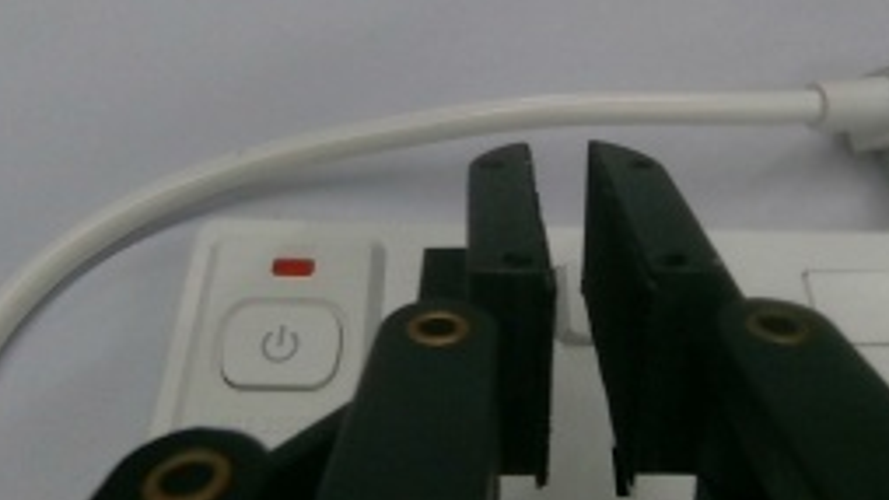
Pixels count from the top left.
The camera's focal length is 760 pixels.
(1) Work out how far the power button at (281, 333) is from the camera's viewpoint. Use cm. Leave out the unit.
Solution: 11.8
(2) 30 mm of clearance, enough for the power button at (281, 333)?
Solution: Yes
